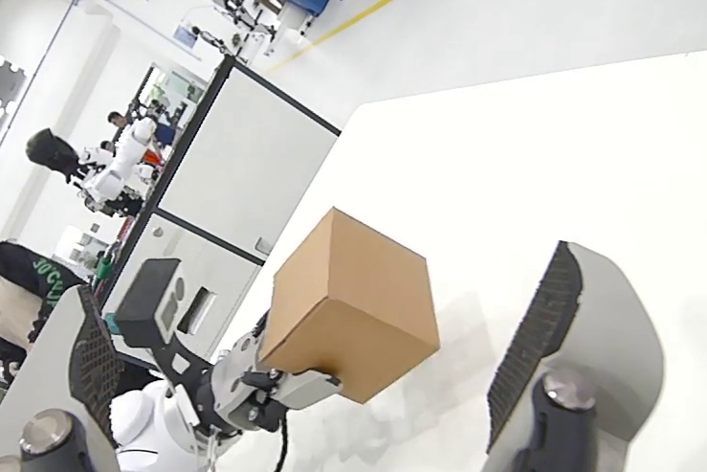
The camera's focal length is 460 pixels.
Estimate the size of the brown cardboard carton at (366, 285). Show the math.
Actual span: about 9.7 cm
Opposite edges: (333, 373), (385, 237)
Span in pixels = sqrt((385 - 333)^2 + (373 - 237)^2) = 146 px
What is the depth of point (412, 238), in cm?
47.7
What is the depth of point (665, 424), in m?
0.211
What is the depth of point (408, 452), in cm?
34.5
